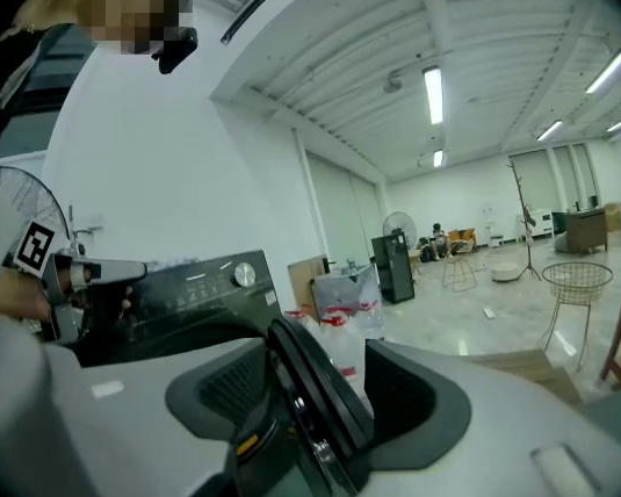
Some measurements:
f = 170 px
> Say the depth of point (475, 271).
Around 8.2 feet
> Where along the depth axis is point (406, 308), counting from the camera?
Around 6.9 feet
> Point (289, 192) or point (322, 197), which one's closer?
Point (289, 192)
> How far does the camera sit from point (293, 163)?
Around 6.5 feet
